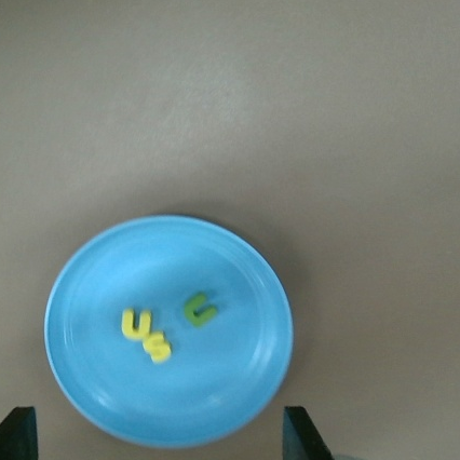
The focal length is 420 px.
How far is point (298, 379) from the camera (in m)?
0.368
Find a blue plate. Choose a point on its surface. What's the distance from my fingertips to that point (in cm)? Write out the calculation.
Where the fingertips would meet: pixel (161, 415), depth: about 16.4 cm
Blue plate: pixel (224, 370), depth: about 35.6 cm
Ahead = object depth - fingertip depth = 35.6 - 16.4 = 19.2 cm
Right of the fingertips: about 4.1 cm
Down from the fingertips: about 3.4 cm
Distance = sqrt(ahead^2 + right^2 + down^2) = sqrt(19.2^2 + 4.1^2 + 3.4^2) = 19.9 cm
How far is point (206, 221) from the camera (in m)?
0.335
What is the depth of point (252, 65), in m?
0.309
